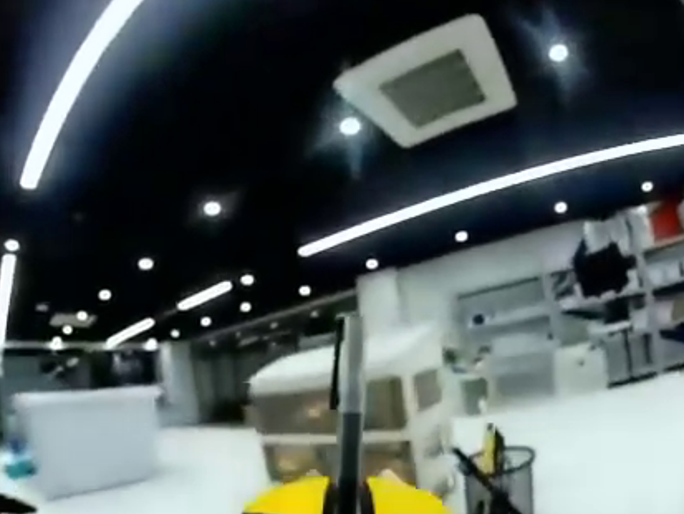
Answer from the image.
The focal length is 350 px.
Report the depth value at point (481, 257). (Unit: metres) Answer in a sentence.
The camera sees point (481, 257) at a depth of 5.295 metres.

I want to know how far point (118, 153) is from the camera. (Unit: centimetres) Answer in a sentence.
The range from the camera to point (118, 153) is 233.8 centimetres.

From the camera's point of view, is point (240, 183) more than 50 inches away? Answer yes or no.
Yes.

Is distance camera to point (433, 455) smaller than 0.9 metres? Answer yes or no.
Yes.

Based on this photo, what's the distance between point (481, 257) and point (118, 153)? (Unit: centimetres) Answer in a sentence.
The distance of point (481, 257) from point (118, 153) is about 504.3 centimetres.

